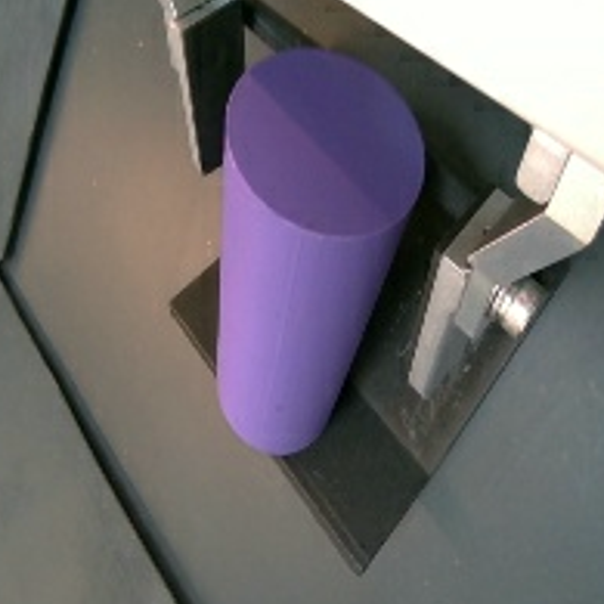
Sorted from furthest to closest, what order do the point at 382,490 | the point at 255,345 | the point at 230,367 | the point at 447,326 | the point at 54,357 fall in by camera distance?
1. the point at 54,357
2. the point at 382,490
3. the point at 230,367
4. the point at 255,345
5. the point at 447,326

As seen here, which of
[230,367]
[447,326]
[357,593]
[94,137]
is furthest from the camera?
[94,137]

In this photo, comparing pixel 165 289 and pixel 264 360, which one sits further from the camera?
pixel 165 289

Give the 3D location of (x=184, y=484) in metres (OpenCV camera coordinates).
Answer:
(-0.067, 0.078, 0.270)

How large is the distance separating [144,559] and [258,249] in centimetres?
21.5

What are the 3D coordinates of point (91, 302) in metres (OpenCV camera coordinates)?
(-0.135, 0.000, 0.305)

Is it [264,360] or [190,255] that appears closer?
[264,360]

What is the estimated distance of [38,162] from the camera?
12.87 inches

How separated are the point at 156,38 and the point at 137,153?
4.7 centimetres

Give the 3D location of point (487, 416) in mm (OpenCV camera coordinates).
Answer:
(71, 33, 184)

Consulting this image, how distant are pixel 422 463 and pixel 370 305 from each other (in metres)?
0.08

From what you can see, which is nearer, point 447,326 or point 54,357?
point 447,326

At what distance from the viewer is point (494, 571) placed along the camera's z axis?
18.4cm

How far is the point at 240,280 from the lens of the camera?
0.430 feet

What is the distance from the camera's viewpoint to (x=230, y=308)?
0.14 m

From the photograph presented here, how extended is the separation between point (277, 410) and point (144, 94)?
178mm

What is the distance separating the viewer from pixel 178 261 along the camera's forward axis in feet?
0.87

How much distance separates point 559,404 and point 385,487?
66mm

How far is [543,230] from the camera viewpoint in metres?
0.09

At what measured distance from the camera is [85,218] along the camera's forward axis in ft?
1.00

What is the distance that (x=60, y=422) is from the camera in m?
0.31

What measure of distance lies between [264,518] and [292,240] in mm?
163

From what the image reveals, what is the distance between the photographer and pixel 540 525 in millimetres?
176
